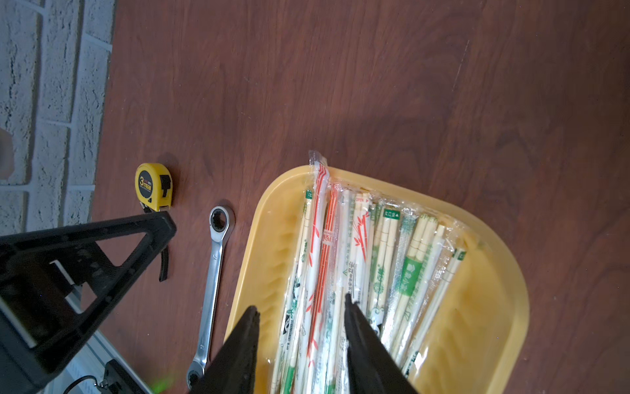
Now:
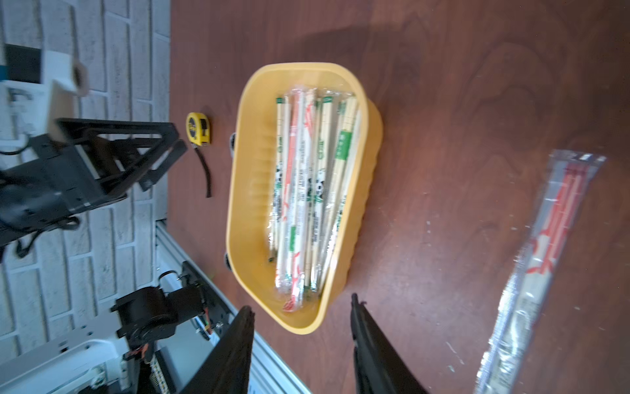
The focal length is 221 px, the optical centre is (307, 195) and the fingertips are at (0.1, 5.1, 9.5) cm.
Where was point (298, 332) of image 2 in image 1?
out of view
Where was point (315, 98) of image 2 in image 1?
[371, 206]
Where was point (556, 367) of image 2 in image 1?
out of view
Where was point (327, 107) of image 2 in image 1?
[391, 225]
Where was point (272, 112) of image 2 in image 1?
[296, 205]
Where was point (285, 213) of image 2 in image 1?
[313, 355]
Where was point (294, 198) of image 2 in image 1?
[331, 338]
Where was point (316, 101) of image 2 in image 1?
[370, 209]
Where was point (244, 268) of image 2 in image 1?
out of view
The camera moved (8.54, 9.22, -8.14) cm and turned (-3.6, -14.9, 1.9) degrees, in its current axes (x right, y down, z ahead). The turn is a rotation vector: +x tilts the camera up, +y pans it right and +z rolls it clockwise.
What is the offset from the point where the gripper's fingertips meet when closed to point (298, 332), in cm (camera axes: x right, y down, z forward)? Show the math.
Match in image 1: out of view, so can't triangulate
Depth ≈ 21.9 cm
Right of the camera ≈ -0.9 cm
Down from the camera ≈ 12.7 cm
From the fingertips = (right, down, depth) − fingertips = (-0.9, 12.7, 21.9) − (0.1, 5.1, 9.5) = (-1.0, 7.6, 12.4) cm
Between the fingers? no
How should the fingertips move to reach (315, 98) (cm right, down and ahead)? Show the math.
Match in image 1: (371, 206)
Lens distortion: small
Corrected for the turn = (371, 206) rotated by (3.6, 14.9, -1.9) degrees = (440, 189)
Shift in x = 440 − 315 = 125 px
Pixels from centre = 440 − 307 = 133 px
Depth = (focal length × move right − pixels from centre × move ahead) / shift = (221 × 8.54 − 133 × (-8.14)) / 125 = (1887.34 − (-1082.62)) / 125 = 2969.96 / 125 = 23.8 cm
Right of the camera ≈ 0.9 cm
Down from the camera ≈ -9.7 cm
From the fingertips = (right, down, depth) − fingertips = (0.9, -9.7, 23.8) − (0.1, 5.1, 9.5) = (0.8, -14.8, 14.3) cm
Between the fingers? no
